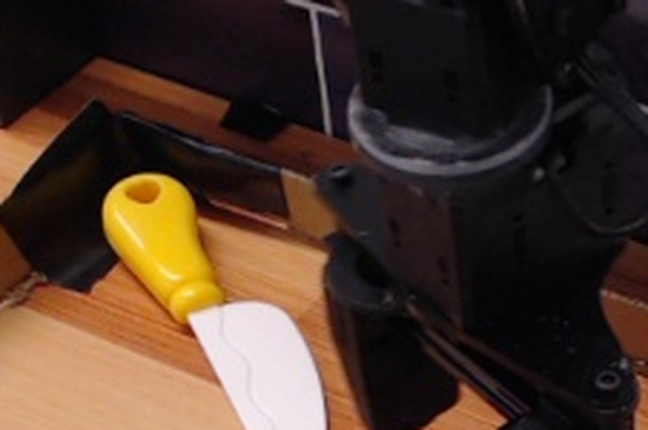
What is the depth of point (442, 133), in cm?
33.1
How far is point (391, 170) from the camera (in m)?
0.33
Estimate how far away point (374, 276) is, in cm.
40.1
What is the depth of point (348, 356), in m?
0.41
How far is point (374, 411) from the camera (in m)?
0.42
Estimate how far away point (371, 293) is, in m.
0.40
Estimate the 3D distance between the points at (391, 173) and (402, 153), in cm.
0.4
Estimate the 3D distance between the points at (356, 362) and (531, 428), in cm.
6.3
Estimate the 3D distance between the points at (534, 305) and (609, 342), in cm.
1.9
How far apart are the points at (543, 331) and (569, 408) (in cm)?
1.7
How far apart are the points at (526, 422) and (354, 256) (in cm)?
6.6
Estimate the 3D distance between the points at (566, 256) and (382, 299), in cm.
5.2
